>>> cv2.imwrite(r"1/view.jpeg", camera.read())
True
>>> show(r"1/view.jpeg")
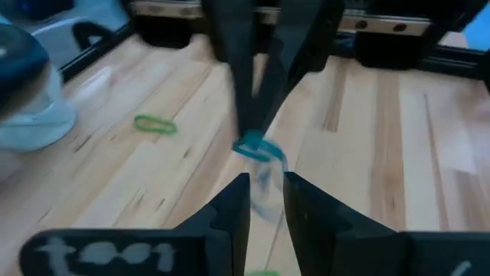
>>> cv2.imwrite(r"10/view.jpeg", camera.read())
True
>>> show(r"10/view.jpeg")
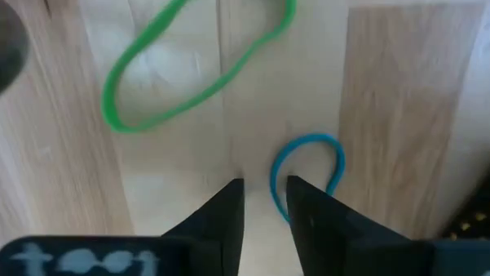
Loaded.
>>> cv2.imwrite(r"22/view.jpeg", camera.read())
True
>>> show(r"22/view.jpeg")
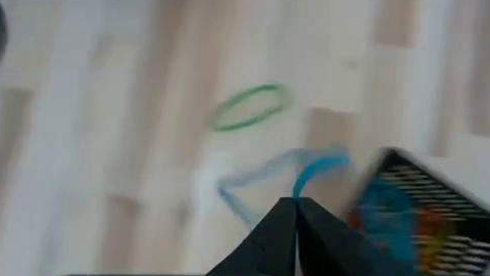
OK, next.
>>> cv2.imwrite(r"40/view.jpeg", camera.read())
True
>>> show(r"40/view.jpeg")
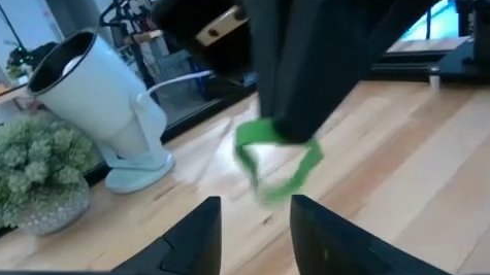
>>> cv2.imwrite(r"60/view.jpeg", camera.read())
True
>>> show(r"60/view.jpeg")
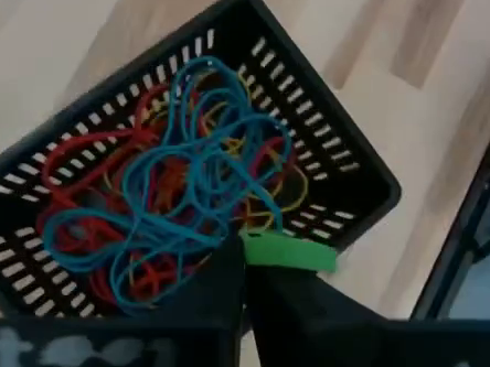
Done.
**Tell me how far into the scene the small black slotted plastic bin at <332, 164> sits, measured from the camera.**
6.9 in.

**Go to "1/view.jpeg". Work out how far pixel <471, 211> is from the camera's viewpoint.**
11.0 in, roughly.

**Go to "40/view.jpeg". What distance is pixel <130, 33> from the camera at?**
Roughly 144.4 in.

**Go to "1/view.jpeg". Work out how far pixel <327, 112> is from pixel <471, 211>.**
Approximately 8.3 in.

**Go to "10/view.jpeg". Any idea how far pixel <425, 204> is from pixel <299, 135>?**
approx 2.6 in

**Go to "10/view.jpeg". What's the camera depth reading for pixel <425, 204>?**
About 4.5 in.

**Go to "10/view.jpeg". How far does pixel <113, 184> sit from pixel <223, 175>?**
They're about 1.7 in apart.

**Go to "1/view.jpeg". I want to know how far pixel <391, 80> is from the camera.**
That's 17.7 in.

